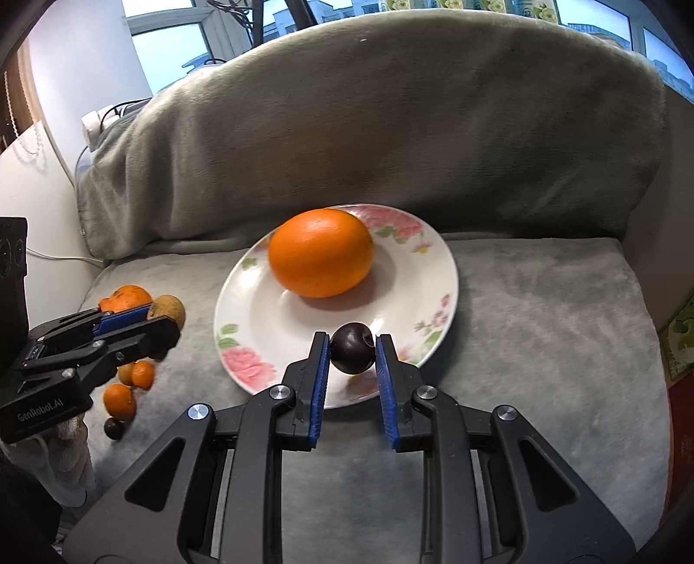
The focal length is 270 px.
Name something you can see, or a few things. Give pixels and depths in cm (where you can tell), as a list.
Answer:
- tangerine (126, 297): 21.7 cm
- large orange (321, 258): 16.8 cm
- white floral plate (243, 313): 19.9 cm
- blanket-covered backrest (391, 130): 17.4 cm
- dark plum (114, 428)

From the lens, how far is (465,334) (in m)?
0.165

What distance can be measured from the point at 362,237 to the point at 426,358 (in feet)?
0.290

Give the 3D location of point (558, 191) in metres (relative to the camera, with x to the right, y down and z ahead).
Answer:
(0.175, -0.069, 0.165)

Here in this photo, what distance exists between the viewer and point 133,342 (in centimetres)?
9.7

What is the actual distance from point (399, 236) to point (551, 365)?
6.00 inches

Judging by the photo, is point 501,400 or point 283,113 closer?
point 501,400

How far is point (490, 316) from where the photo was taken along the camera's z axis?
167mm

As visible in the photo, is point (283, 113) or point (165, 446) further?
point (283, 113)

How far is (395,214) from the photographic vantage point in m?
0.217

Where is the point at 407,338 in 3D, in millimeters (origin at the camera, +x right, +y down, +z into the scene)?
(35, 38, 154)

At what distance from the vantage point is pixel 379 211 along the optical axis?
225 mm

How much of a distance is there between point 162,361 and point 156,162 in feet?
0.707

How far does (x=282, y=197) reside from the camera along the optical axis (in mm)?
239

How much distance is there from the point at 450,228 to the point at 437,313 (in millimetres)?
108

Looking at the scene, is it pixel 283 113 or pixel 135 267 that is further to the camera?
pixel 135 267

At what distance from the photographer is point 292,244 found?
173mm

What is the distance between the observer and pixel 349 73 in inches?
5.74
